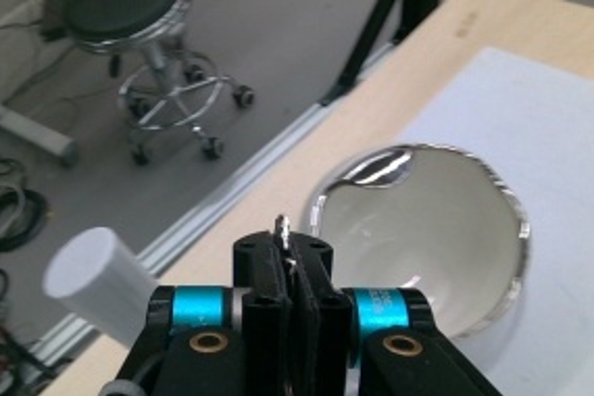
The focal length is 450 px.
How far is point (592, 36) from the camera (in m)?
0.442
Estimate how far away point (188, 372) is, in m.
0.065
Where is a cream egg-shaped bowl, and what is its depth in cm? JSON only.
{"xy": [419, 240], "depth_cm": 32.4}
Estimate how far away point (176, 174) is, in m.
1.344
